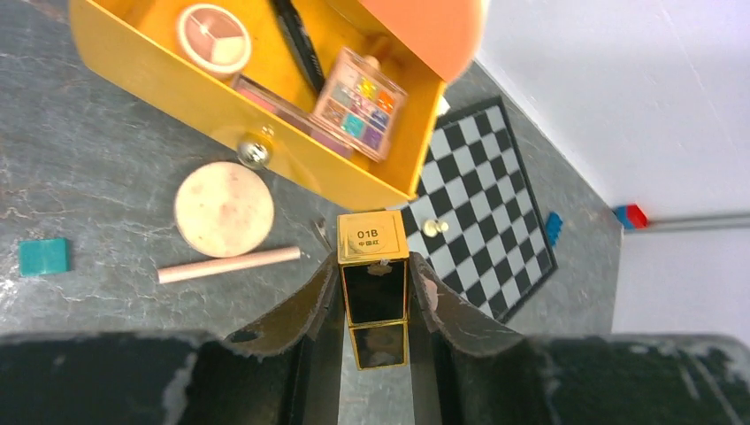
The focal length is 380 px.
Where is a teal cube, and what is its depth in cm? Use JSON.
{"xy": [42, 254], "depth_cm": 26.6}
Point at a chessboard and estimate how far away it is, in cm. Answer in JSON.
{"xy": [491, 258], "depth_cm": 55.8}
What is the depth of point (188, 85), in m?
0.214
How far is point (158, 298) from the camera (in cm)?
32.6
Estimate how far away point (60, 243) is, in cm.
27.2
